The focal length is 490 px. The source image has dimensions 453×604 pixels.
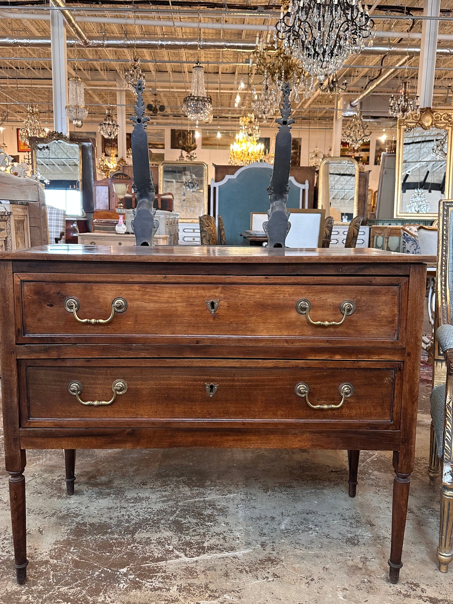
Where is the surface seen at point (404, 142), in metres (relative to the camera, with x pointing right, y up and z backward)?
(3.12, 2.79, -8.59)

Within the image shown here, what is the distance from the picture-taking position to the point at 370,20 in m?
5.15

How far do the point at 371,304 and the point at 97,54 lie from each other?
13.8 meters

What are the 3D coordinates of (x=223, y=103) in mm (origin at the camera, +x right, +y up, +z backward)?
(-113, 7196, -17681)

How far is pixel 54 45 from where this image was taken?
27.5 ft

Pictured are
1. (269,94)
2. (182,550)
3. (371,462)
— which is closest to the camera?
(182,550)

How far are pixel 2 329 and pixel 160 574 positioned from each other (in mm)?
919

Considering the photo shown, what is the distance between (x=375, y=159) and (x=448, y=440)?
1961 cm

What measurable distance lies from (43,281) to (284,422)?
2.69 feet

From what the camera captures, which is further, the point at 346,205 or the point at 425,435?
the point at 346,205

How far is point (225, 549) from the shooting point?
1711 millimetres

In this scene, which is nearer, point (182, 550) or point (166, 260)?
point (166, 260)

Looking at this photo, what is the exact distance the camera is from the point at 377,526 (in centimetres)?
188

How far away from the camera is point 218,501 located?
6.61 feet

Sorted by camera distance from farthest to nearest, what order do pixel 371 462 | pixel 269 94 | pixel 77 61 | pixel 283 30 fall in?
pixel 77 61
pixel 269 94
pixel 283 30
pixel 371 462

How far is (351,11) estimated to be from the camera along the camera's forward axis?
15.9 feet

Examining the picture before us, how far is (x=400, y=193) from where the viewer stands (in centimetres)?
873

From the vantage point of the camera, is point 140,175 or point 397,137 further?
point 397,137

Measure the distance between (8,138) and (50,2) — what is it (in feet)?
42.8

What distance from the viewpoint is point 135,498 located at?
203cm

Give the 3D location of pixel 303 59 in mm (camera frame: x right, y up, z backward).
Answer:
(852, 2684, -5417)

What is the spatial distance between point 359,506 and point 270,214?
4.07 feet

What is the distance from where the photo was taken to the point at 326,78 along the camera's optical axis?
815 centimetres
